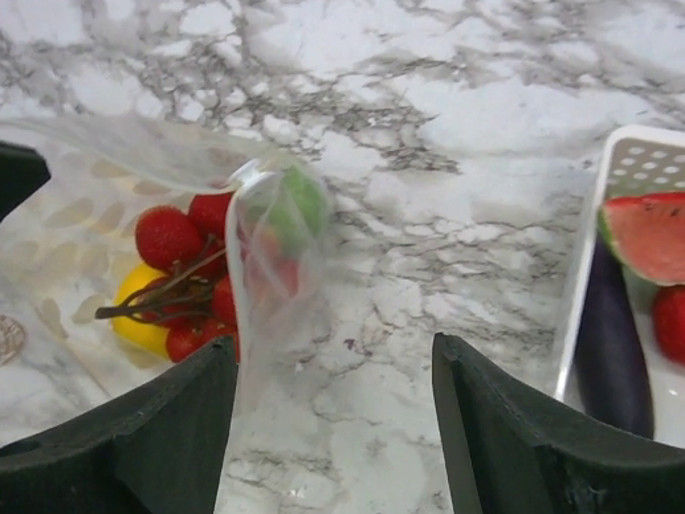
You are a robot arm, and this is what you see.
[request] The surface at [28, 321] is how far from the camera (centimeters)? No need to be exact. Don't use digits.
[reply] Forty-seven centimetres.
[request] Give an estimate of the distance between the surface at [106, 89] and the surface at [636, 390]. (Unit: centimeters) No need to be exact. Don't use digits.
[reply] Fifty-three centimetres.
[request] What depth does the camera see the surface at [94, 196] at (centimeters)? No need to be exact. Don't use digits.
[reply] Forty-nine centimetres.
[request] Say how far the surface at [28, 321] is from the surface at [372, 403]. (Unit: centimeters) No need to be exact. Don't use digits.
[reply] Thirty-two centimetres.
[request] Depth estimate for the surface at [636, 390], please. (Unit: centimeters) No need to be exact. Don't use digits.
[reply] Thirty-three centimetres.
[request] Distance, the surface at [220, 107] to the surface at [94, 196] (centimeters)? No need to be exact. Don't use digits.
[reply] Fourteen centimetres.
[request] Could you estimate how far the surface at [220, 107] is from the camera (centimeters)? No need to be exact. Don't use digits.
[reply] Forty-nine centimetres.
